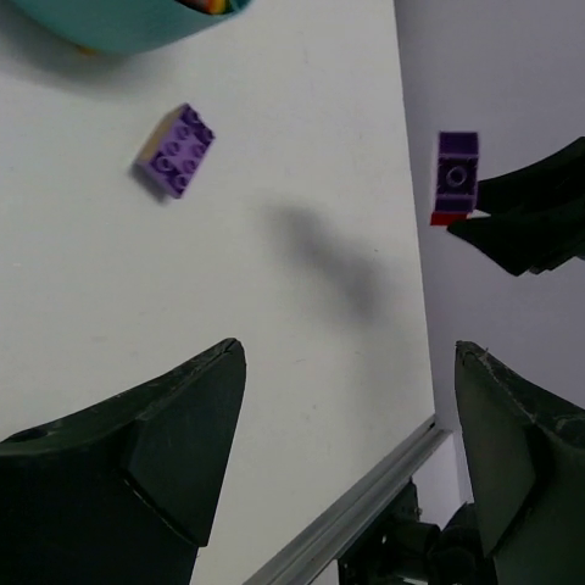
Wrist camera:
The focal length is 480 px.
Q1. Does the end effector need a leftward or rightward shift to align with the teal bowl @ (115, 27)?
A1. left

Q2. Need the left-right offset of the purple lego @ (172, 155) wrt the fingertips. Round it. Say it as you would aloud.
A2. twelve centimetres left

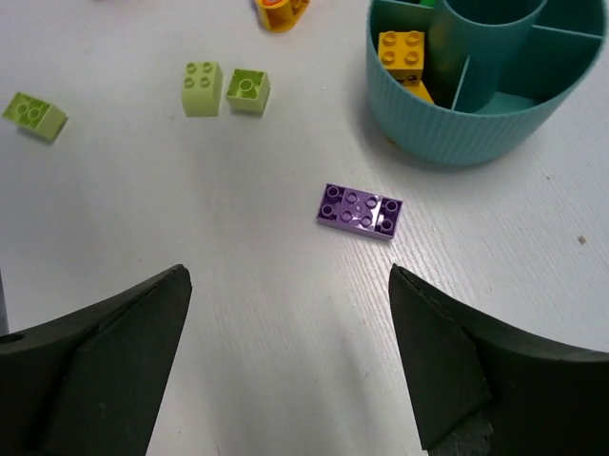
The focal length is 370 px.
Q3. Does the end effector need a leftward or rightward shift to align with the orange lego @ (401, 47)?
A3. right

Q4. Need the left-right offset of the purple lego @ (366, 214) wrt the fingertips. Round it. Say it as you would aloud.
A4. five centimetres right

